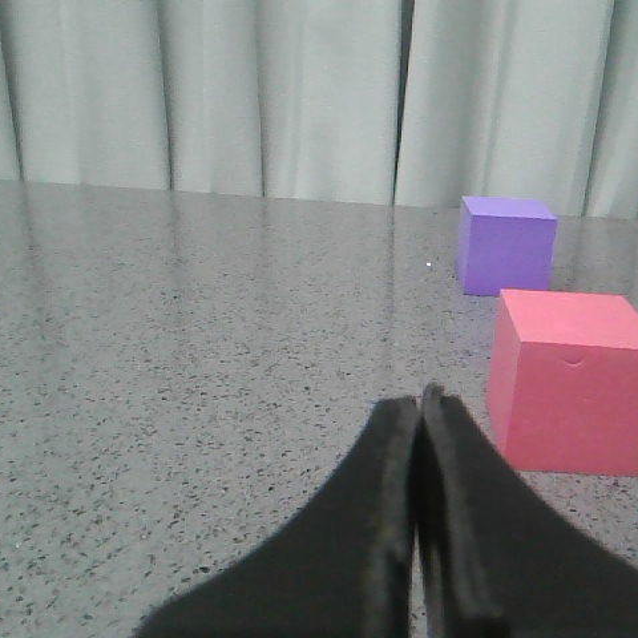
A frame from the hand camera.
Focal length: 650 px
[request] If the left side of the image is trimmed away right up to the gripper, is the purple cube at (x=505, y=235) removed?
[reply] no
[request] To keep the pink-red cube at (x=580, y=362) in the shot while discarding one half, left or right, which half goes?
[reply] left
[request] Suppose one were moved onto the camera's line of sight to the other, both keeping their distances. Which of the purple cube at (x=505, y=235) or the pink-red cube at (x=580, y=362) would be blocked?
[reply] the purple cube
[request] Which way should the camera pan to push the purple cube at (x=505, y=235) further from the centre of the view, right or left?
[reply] left
